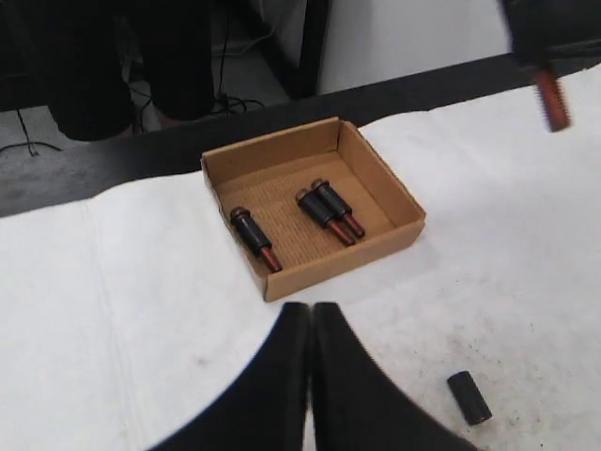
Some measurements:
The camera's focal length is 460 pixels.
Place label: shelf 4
between the open brown cardboard box at (339, 265) and the point at (246, 389) which is further from camera
The open brown cardboard box at (339, 265).

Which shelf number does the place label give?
The label gives shelf 4.

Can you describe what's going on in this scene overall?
An open brown box sits on a white-covered surface with a few dark cylindrical items with reddish-brown ends inside it. Another small dark item lies on the white surface outside the box. Dark shapes and some cables are visible in the background.

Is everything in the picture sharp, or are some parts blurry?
The middle of the scene is fairly clear, but the dark shapes at the bottom and upper right are blurry.

the depth at the point at (526, 395)?
About 353 mm.

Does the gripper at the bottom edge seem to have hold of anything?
No, nothing can be seen held in the dark gripper at the bottom edge.

Is the point at (114, 254) in excess of 700 mm from the lens? True or false?
False.

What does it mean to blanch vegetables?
Boil briefly, then chill in ice water.

Estimate the extra distance from the camera to the point at (491, 209) compared with the point at (243, 334).
About 108 mm.

